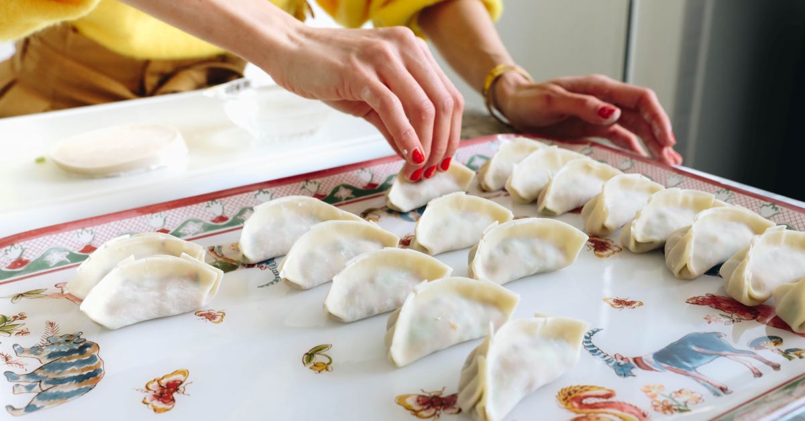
Which object has the greater depth, the dumpling at (x=151, y=289) or the gold bracelet?
gold bracelet
Estimate the actual length of the small white dish at (x=270, y=109). Use m. Digits only.
0.094
Give me a length estimate for the dumpling at (x=151, y=289). Use m. Digits only.
0.084
